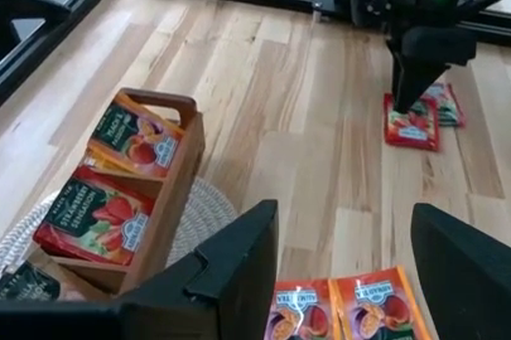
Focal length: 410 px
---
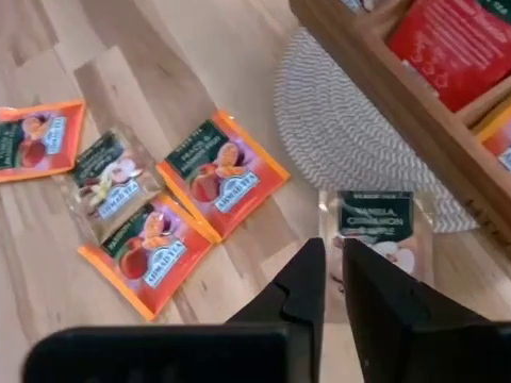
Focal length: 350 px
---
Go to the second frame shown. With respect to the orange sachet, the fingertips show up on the right side of the frame.
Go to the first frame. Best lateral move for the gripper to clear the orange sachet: left.
